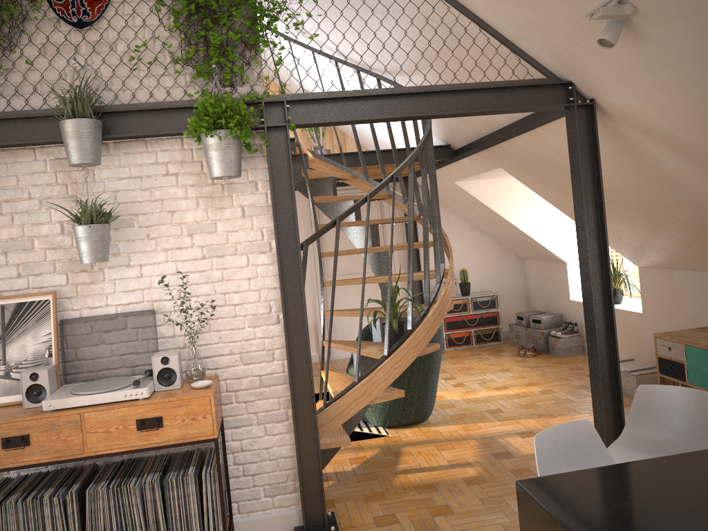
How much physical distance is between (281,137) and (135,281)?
3.84 feet

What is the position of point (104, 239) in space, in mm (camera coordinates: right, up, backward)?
(-1324, -1, -3244)

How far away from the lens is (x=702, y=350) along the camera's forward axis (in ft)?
14.7

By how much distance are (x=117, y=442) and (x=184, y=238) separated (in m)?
1.14

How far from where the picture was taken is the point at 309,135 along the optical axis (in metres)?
7.82

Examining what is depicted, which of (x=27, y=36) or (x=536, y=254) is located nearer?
(x=27, y=36)

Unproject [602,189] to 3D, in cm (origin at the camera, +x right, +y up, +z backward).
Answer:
(154, 31, -381)

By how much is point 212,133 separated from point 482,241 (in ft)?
20.0

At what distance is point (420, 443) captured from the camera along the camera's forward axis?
4.82 m

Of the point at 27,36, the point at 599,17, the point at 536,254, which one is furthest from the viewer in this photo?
the point at 536,254

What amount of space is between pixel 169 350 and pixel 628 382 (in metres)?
4.18

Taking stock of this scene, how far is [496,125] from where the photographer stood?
5.08 metres

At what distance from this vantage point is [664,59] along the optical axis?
121 inches

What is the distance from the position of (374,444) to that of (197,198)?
254 cm

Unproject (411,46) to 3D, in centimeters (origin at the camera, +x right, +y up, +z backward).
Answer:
(44, 148, -469)

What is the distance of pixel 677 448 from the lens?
2.68 meters

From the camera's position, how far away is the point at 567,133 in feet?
12.8

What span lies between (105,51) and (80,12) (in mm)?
232

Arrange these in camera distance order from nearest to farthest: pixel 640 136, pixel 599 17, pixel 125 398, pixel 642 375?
pixel 599 17 < pixel 125 398 < pixel 640 136 < pixel 642 375

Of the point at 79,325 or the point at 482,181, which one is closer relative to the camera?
the point at 79,325

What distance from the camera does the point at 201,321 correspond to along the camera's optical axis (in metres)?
3.39

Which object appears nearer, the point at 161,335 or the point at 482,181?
the point at 161,335

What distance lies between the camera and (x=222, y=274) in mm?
3555
